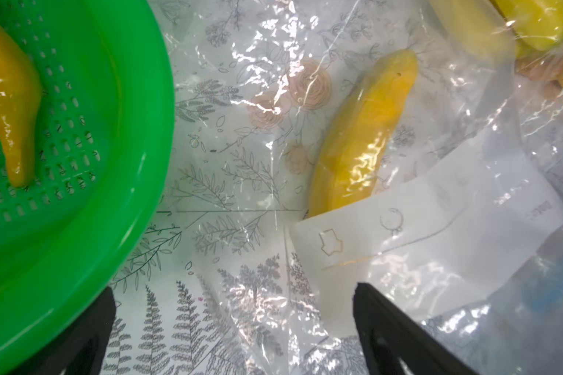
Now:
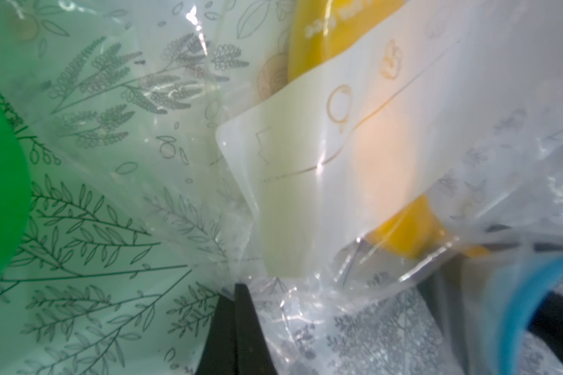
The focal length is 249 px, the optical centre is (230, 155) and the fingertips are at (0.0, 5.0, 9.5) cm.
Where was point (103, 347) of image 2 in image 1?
[149, 256]
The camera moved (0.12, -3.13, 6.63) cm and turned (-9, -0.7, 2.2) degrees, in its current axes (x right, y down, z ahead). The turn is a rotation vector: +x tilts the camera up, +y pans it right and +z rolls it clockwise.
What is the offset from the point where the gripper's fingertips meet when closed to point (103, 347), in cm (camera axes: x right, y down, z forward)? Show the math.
Match in image 1: (149, 256)
Lens distortion: small
Corrected for the turn = (149, 256) rotated by (9, 0.7, -2.2) degrees = (159, 215)
Shift in y = 215 − 347 = -132 px
Pixels from centre = 215 − 155 = 60 px
Depth = (focal length × move down − pixels from centre × move ahead) ÷ shift = (249 × (-3.13) − 60 × 6.63) ÷ (-132) = (-779.37 − 397.8) ÷ (-132) = -1177.17 ÷ (-132) = 8.9 cm
Right of the camera ≈ -4.6 cm
Down from the camera ≈ 6.5 cm
Offset = (right, down, depth) − fingertips = (-4.6, 6.5, 8.9) − (0.0, 5.0, 9.5) = (-4.6, 1.5, -0.6) cm
Would the fingertips close on that exact spot? maybe
